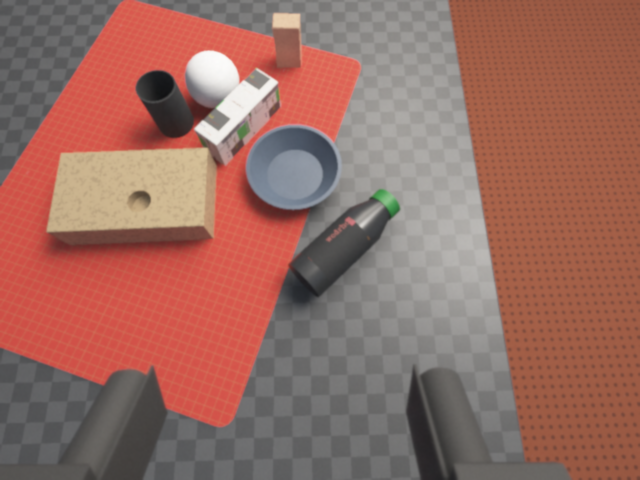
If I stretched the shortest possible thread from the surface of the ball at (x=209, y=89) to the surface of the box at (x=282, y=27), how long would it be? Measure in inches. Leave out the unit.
2.0
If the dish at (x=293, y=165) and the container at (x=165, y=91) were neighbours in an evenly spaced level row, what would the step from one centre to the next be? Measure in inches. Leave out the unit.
5.9
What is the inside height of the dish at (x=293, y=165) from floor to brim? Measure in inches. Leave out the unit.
0.7
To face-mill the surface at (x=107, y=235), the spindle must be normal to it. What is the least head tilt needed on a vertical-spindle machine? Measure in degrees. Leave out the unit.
90
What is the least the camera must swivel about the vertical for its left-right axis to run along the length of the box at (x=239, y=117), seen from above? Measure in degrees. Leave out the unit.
53
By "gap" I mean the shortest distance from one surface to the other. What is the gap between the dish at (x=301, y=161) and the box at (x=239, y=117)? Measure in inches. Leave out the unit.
0.7
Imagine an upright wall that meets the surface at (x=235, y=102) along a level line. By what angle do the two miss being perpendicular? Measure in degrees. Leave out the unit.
0
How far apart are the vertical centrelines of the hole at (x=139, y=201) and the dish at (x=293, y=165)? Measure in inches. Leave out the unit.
6.0
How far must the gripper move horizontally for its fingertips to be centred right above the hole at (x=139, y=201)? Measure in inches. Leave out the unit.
8.8
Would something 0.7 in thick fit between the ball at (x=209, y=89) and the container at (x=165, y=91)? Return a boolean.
false
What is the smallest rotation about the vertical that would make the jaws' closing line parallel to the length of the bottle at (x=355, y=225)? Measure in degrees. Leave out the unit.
44
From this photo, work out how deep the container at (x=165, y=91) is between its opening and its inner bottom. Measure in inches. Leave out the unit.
2.2
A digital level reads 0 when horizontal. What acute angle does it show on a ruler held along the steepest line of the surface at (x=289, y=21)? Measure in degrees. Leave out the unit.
0
